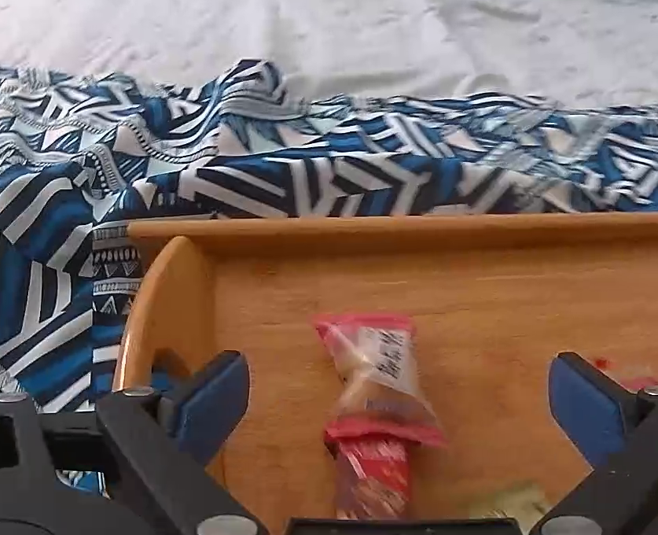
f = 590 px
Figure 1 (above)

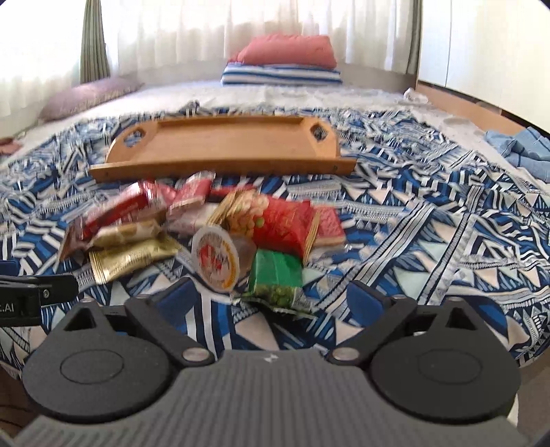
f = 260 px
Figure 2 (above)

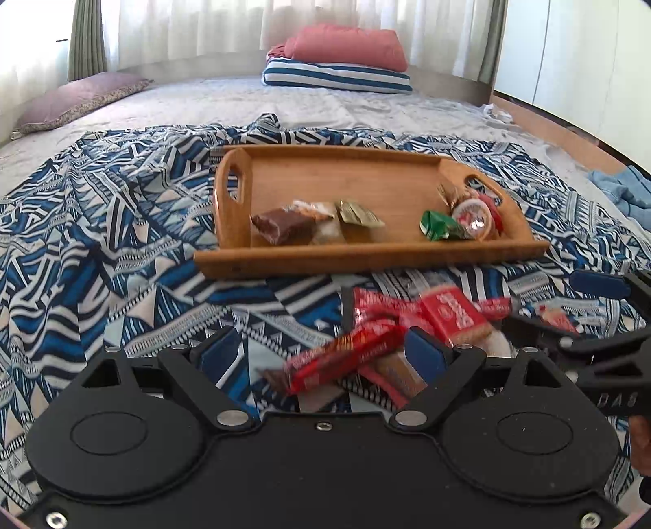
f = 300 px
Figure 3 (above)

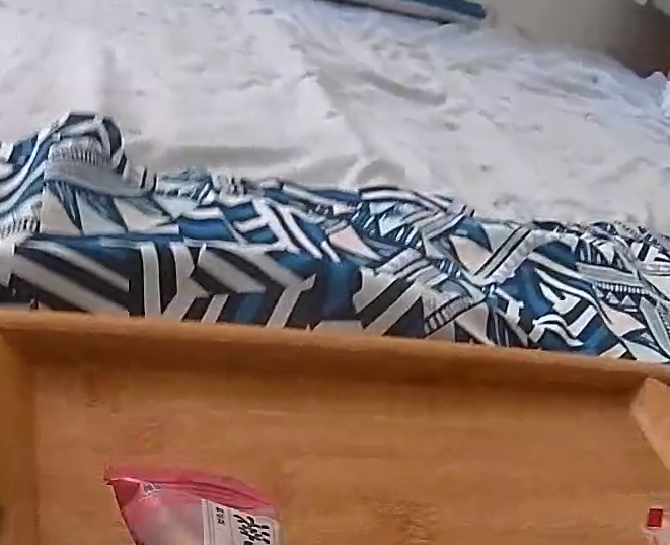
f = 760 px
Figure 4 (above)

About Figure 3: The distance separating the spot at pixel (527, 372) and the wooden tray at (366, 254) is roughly 17 cm.
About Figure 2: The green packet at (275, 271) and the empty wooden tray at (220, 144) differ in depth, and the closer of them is the green packet.
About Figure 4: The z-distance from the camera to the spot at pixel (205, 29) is 75 cm.
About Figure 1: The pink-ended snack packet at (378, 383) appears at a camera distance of 22 cm.
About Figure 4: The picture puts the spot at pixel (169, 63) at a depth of 63 cm.
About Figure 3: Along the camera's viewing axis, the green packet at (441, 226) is 28 cm out.
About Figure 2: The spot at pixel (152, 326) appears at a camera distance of 7 cm.
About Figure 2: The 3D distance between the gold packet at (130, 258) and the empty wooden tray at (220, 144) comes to 27 cm.
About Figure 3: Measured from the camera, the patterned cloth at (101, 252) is 22 cm away.
